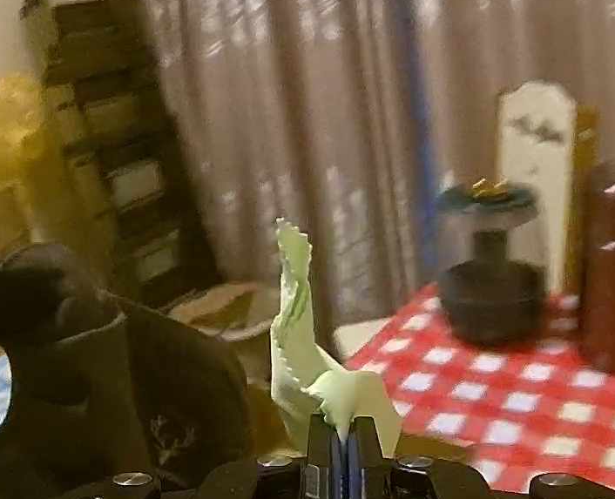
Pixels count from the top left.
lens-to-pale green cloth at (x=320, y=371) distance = 15 centimetres
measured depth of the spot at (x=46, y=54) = 200 centimetres
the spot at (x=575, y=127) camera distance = 108 centimetres
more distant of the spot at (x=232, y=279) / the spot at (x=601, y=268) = the spot at (x=232, y=279)
